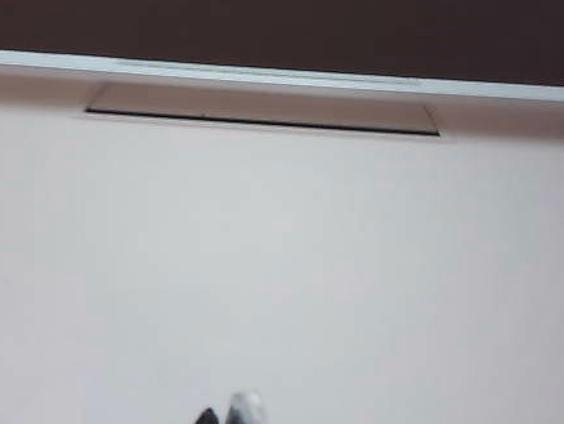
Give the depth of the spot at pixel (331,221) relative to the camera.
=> 452 millimetres
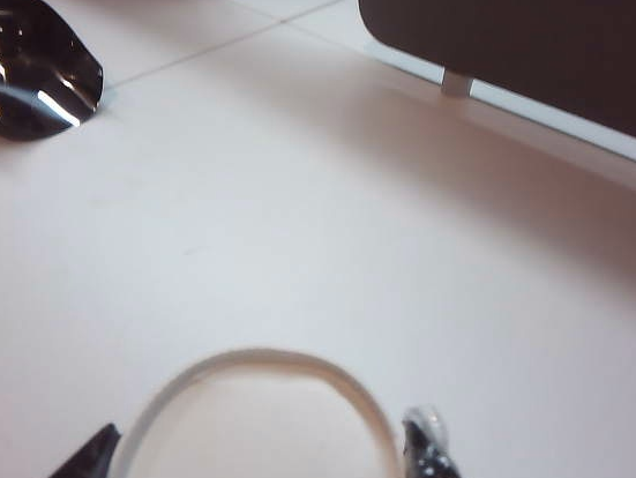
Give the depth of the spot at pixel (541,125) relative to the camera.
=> 402 millimetres
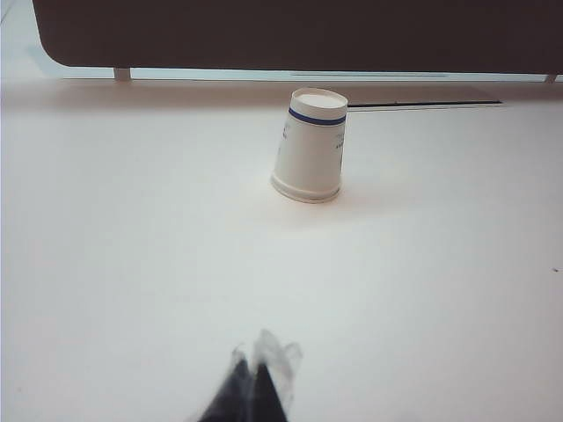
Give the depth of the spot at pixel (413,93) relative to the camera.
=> 767 millimetres
